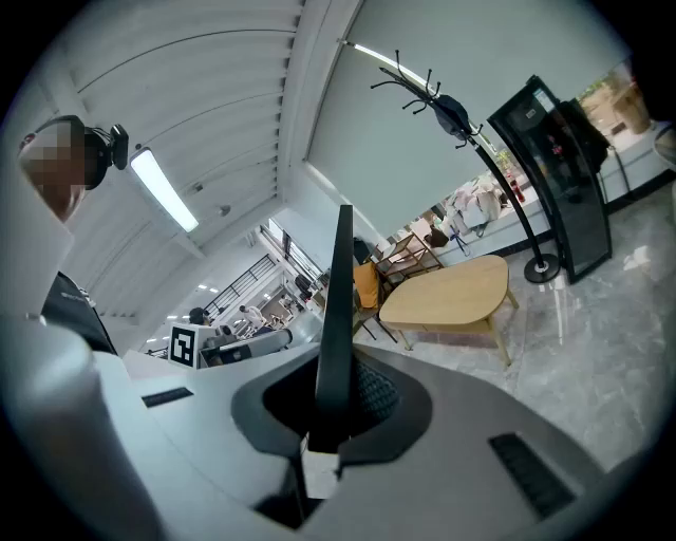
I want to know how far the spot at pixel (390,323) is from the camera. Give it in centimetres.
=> 114.3
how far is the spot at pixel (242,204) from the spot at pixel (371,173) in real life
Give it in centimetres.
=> 211.4
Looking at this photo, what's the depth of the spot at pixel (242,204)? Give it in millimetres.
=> 2380
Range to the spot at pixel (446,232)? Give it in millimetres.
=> 1443
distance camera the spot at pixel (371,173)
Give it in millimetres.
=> 1743
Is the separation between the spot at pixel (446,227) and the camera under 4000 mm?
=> yep
